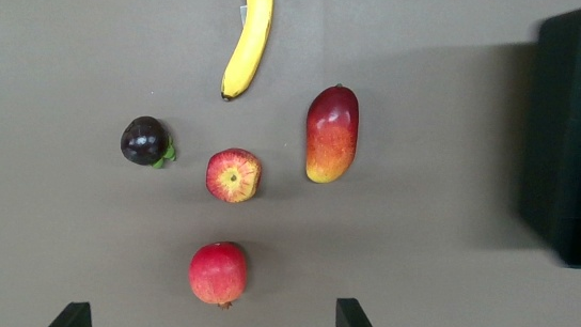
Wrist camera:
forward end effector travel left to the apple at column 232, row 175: 33.9 cm
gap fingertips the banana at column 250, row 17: 40.2 cm
